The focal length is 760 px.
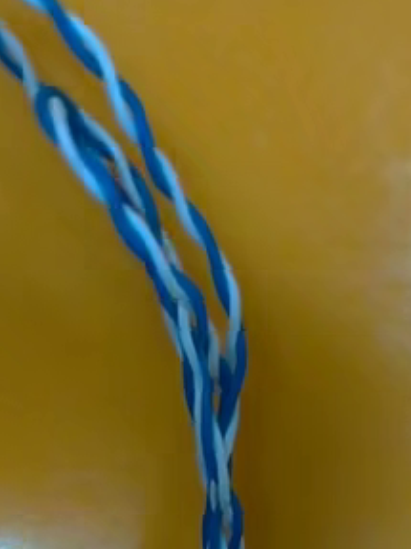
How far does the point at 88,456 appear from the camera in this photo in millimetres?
97

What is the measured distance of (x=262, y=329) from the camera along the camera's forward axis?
0.300 ft

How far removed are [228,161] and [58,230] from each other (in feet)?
0.069

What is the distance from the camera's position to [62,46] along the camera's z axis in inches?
3.20

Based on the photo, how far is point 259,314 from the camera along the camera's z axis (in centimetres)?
9.1

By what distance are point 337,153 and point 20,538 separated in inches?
2.54

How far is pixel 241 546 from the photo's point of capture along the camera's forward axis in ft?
0.332

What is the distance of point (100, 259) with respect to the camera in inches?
3.49

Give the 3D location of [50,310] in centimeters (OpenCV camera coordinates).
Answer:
(-1.8, 0.4, 9.1)

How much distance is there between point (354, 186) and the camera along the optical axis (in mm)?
86

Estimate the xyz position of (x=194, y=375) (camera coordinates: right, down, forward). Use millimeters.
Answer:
(-1, 12, 93)

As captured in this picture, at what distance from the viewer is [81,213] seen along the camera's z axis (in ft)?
0.285

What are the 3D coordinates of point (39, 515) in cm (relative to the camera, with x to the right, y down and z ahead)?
(-2.2, 3.2, 9.9)

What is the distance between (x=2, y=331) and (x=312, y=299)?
3.7 centimetres

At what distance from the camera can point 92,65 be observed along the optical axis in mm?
82

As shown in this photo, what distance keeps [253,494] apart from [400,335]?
28mm

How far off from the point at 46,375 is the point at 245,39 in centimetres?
4.6
